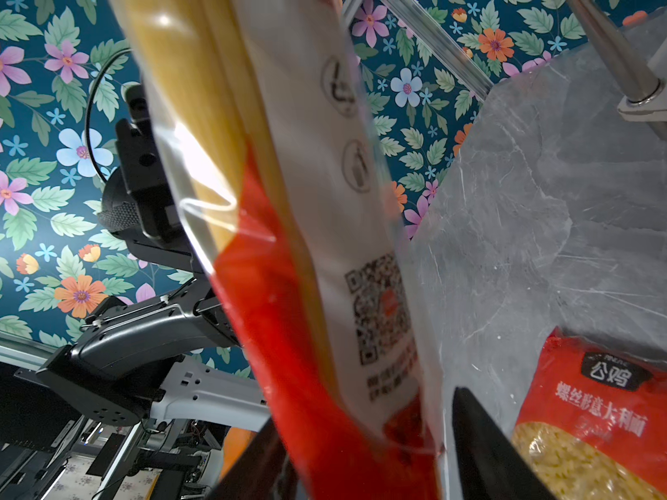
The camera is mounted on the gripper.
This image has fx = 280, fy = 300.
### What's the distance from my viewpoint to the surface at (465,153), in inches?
25.6 inches.

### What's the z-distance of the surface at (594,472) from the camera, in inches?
7.3 inches.

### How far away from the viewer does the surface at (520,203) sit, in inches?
16.6 inches.

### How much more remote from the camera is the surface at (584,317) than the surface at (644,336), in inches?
2.0 inches.

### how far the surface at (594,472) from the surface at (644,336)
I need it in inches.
5.1 inches.

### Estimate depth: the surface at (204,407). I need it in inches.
15.3 inches.

